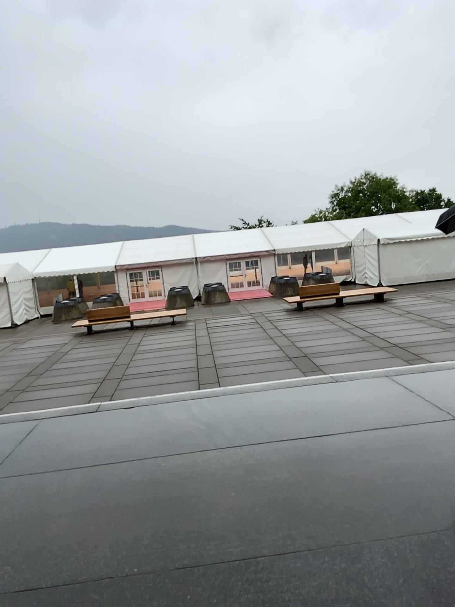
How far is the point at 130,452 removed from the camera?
3766 millimetres

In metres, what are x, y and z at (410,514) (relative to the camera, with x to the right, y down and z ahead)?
(0.93, 1.09, 2.57)

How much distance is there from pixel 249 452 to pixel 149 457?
73 cm

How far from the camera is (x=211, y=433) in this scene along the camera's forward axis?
3.99 meters

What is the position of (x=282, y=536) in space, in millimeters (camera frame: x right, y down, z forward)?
(266, 1162, 2504)

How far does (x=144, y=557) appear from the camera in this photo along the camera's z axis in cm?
245

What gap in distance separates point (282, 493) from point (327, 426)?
107cm

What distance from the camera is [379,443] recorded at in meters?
3.50

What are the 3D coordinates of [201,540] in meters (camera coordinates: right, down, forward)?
(-0.14, 1.20, 2.54)

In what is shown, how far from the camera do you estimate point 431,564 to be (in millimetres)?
2182

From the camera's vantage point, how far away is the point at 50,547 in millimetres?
2600

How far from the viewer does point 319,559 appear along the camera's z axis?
2281mm

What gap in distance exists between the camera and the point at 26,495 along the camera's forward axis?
3.22 metres

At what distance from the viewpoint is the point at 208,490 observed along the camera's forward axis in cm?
306
